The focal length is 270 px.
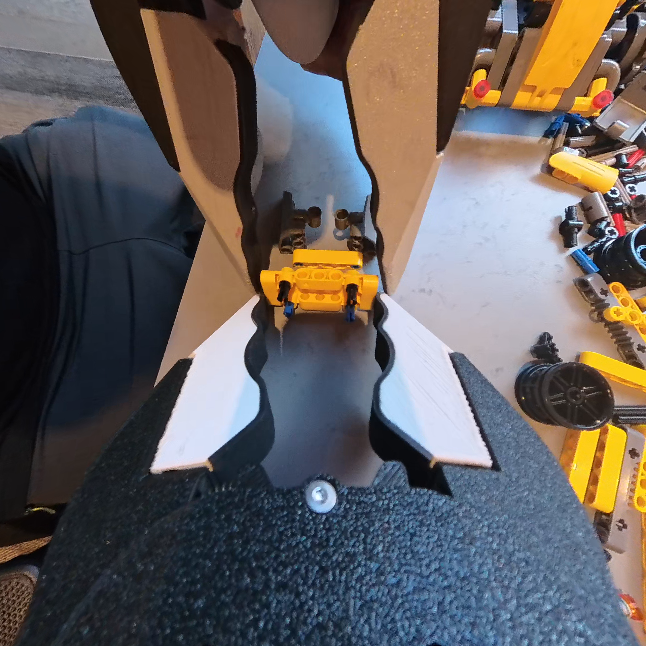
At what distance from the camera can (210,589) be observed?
41 mm

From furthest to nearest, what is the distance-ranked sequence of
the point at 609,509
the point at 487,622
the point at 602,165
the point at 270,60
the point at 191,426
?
1. the point at 270,60
2. the point at 602,165
3. the point at 609,509
4. the point at 191,426
5. the point at 487,622

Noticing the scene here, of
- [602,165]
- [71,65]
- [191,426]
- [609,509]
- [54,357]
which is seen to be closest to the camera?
[191,426]

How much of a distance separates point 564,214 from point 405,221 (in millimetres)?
132

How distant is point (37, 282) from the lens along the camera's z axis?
0.718ft

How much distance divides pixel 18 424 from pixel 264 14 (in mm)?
312

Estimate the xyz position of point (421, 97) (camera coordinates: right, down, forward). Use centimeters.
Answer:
(2.9, -6.6, 7.9)

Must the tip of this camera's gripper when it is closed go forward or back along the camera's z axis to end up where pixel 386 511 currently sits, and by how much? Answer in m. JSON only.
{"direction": "back", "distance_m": 0.103}

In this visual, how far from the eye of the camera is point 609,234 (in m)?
0.156

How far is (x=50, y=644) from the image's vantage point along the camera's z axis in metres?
0.039

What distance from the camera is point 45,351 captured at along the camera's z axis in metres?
0.222

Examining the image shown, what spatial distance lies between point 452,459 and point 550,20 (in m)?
0.205

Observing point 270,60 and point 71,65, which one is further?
point 71,65

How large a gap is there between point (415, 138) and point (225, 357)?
0.307ft

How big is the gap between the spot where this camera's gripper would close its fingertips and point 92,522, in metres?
0.122

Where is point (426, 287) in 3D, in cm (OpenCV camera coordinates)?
(5.9, -2.0, 15.5)

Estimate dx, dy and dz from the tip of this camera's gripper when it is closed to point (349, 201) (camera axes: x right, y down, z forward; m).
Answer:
(0.017, -0.061, 0.015)

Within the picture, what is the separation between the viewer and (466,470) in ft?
0.198

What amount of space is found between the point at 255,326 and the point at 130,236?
0.263 meters

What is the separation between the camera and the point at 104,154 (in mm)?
298

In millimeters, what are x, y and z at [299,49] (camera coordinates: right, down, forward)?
(-9, -102, 101)

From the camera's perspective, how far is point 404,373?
0.086m

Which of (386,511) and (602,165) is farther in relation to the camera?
(602,165)

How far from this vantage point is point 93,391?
0.765 feet

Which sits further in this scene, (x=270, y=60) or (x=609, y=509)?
(x=270, y=60)

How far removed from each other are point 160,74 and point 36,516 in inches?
15.86

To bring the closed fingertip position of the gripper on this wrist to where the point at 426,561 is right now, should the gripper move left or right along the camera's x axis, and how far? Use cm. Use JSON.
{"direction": "right", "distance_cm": 1.7}
